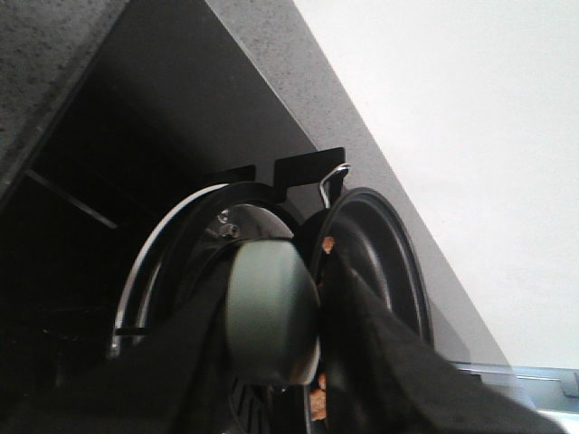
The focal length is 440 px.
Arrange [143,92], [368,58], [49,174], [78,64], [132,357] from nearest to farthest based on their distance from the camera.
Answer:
[132,357] < [49,174] < [78,64] < [143,92] < [368,58]

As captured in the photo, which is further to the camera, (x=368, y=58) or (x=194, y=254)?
(x=368, y=58)

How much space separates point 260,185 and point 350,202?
2.51 inches

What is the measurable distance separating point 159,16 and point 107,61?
0.166 ft

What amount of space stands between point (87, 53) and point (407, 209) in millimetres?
459

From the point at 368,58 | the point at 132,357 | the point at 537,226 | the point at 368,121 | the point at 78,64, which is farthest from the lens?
the point at 537,226

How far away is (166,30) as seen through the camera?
0.249 m

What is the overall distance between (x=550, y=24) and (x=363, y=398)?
364mm

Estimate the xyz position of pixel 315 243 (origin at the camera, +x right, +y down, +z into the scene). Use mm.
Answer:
(11, 20, 191)

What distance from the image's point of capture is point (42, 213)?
0.577 feet

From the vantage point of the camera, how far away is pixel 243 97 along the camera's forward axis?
0.302m

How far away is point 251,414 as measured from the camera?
0.208 m

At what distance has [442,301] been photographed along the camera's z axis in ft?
2.180

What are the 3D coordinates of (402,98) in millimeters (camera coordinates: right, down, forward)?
(112, -99, 444)

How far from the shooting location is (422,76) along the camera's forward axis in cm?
41.6

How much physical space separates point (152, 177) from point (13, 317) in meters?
0.089

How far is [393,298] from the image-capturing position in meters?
0.290

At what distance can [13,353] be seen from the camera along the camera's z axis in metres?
0.160

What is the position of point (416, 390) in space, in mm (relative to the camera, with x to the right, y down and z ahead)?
(19, 29, 66)

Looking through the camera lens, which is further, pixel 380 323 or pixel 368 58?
pixel 368 58

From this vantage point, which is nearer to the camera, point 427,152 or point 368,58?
point 368,58

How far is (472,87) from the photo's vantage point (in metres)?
0.412
